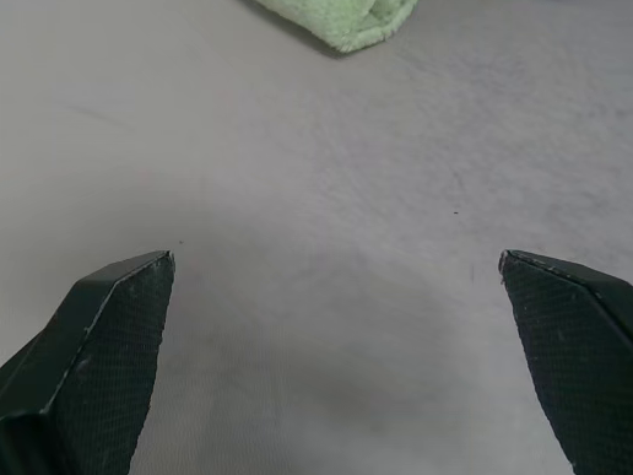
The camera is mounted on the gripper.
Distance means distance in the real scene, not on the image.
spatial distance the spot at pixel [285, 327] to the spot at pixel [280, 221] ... 0.039 metres
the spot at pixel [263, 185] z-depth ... 0.175 metres
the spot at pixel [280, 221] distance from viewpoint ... 0.166 metres
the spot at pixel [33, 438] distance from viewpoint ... 0.056 metres
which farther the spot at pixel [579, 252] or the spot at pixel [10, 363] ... The spot at pixel [579, 252]
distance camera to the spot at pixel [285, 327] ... 0.145 metres
